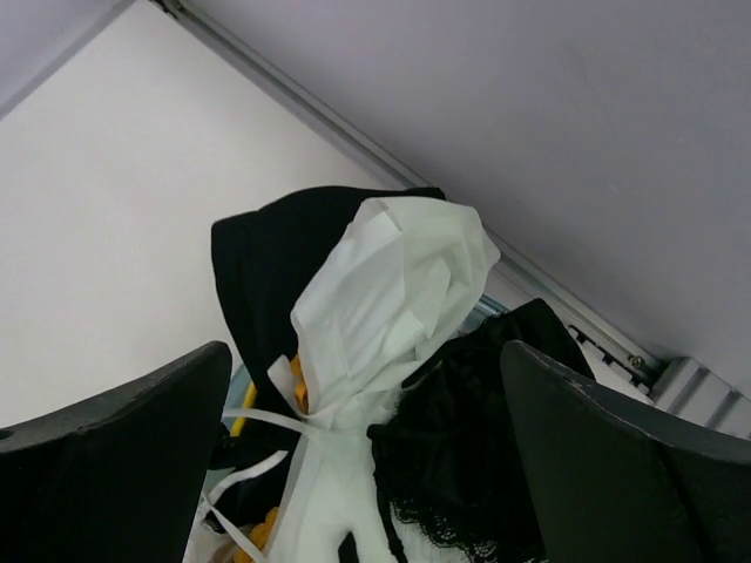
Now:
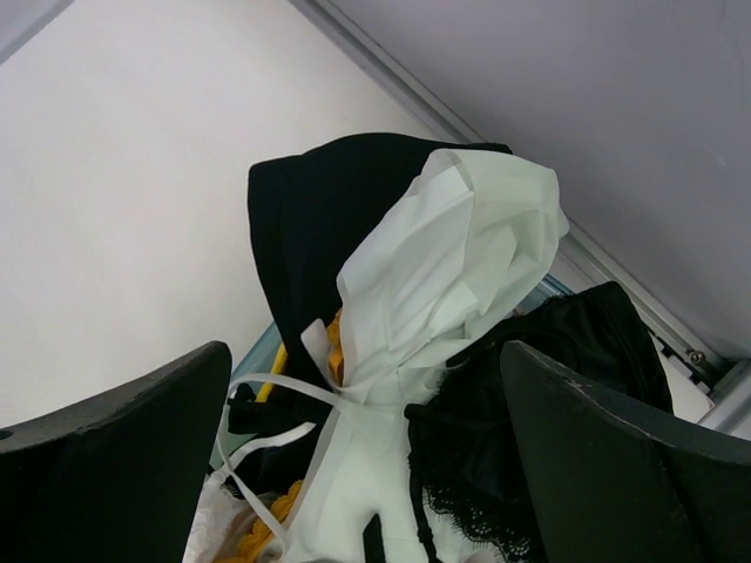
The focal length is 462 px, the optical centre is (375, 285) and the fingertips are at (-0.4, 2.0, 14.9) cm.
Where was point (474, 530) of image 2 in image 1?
[440, 537]
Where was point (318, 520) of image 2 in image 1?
[296, 544]
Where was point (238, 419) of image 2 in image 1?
[216, 455]
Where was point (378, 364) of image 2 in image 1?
[340, 391]
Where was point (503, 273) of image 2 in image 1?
[442, 299]
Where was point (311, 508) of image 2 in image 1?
[288, 533]
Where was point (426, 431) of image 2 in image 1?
[387, 447]
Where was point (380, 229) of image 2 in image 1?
[324, 270]
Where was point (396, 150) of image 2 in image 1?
[338, 200]
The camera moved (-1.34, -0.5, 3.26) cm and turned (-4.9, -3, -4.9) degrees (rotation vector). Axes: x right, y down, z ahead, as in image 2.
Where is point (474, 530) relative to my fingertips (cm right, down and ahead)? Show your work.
Match in image 1: (440, 537)
Lens distortion: small
Without the rotation = (440, 537) rotated by (4.9, 3, 4.9) degrees = (442, 495)
Disparity in y = 495 - 530 = -35 px
Pixels from centre = 495 - 285 = 210 px
Depth = (focal length · move down - pixels from centre · move ahead) / disparity = (462 · (-0.5) - 210 · 3.26) / (-35) = (-231 - 684.6) / (-35) = -915.6 / (-35) = 26.2 cm
Right of the camera ≈ 5.7 cm
Down from the camera ≈ 14.1 cm
From the fingertips = (right, down, depth) - fingertips = (5.7, 14.1, 26.2) - (-0.4, 2.0, 14.9) = (6.1, 12.1, 11.3) cm
Would closing now pinch that exact spot? no
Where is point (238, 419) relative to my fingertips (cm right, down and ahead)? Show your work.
Match in image 1: (216, 455)
Lens distortion: small
Without the rotation = (216, 455) rotated by (4.9, 3, 4.9) degrees = (235, 397)
Disparity in y = 397 - 419 = -22 px
Pixels from centre = 397 - 285 = 112 px
Depth = (focal length · move down - pixels from centre · move ahead) / disparity = (462 · (-0.5) - 112 · 3.26) / (-22) = (-231 - 365.12) / (-22) = -596.12 / (-22) = 27.1 cm
Right of the camera = (x - centre x) · depth / focal length = (238 - 375) · 27.1 / 462 = -8.0 cm
Down from the camera = (y - centre y) · depth / focal length = (419 - 285) · 27.1 / 462 = 7.9 cm
From the fingertips = (right, down, depth) - fingertips = (-8.0, 7.9, 27.1) - (-0.4, 2.0, 14.9) = (-7.6, 5.9, 12.2) cm
Would closing now pinch that exact spot? no
